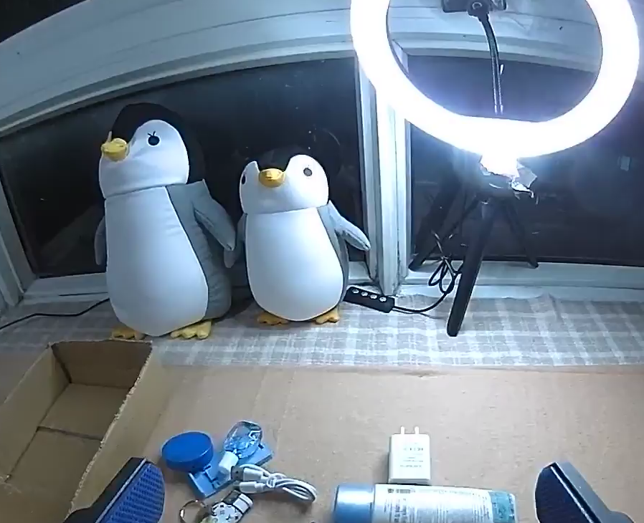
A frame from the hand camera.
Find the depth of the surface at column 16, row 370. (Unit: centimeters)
Maybe 52.2 centimeters.
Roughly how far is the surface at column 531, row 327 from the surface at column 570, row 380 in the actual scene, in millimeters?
The distance is about 102 millimeters.
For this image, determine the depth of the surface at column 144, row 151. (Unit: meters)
0.481 meters.
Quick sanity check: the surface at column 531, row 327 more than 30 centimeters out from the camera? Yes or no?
Yes.
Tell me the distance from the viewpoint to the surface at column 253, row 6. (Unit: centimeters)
The camera is 43.5 centimeters from the surface at column 253, row 6.
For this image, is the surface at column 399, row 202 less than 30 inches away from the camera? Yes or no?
Yes.
